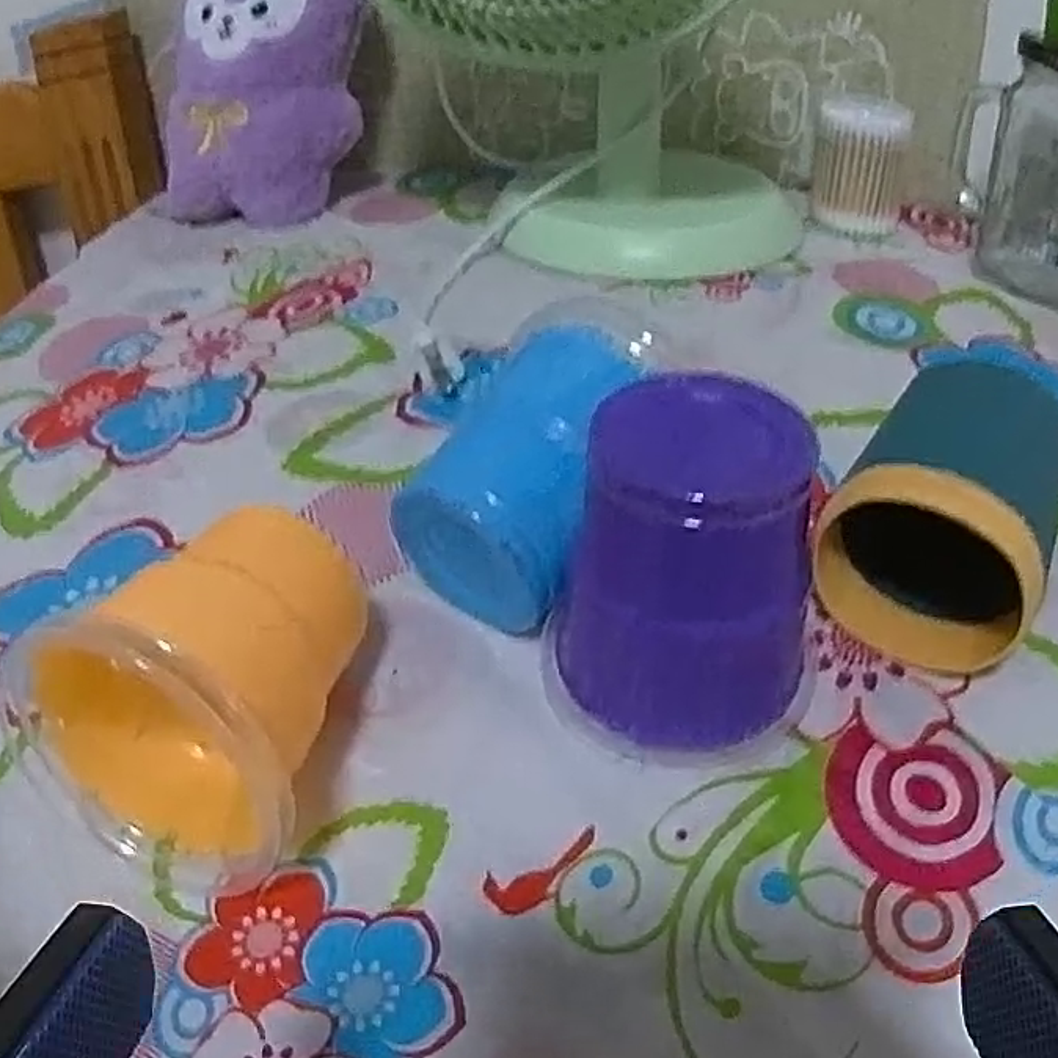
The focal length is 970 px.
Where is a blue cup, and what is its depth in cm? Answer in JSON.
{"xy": [492, 509], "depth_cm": 24.5}
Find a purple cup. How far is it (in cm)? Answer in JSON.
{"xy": [693, 551], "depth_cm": 20.5}
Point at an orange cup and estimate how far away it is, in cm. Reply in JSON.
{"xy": [187, 644], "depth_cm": 18.9}
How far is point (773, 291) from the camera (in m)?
0.44
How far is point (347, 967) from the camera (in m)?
0.21
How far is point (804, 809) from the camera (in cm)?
23.4
